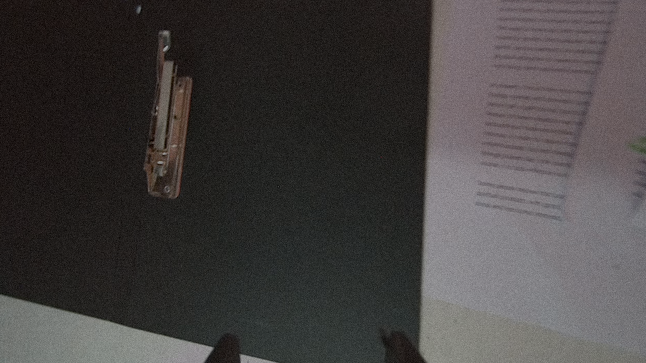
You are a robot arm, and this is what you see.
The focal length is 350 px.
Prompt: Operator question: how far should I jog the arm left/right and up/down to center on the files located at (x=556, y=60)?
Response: right: 16.8 cm, up: 3.6 cm

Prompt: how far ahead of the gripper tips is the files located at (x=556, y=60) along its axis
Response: about 16.9 cm

